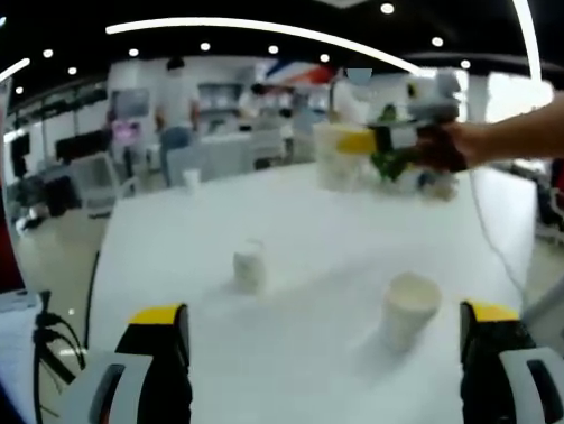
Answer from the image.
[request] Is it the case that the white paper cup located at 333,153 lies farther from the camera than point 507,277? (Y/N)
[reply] N.
